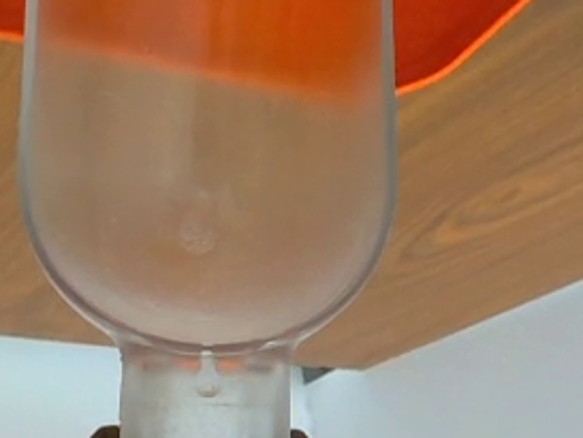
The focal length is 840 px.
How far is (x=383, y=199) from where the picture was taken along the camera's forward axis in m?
0.118

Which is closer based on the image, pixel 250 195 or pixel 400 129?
pixel 250 195

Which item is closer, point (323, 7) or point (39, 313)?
point (323, 7)

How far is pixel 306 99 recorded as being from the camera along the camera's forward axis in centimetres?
11.5

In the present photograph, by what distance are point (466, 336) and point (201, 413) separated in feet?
1.715

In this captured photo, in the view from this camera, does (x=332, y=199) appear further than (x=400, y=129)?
No

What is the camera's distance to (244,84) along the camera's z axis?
0.370ft

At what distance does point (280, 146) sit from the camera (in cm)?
11.3

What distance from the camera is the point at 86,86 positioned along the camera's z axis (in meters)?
0.111

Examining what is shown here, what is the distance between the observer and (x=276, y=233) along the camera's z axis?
11.3cm

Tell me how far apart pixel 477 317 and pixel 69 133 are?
0.513 meters

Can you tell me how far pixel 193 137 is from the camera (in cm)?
11.1

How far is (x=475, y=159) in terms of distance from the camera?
0.382m

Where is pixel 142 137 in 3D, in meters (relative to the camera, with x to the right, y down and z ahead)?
(-0.020, -0.010, 0.111)

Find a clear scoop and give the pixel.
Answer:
(206,120)

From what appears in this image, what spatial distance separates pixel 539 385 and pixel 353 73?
48.9cm

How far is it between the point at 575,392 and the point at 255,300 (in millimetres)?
477

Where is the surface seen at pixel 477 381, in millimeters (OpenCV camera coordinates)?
(130, 115, 597)
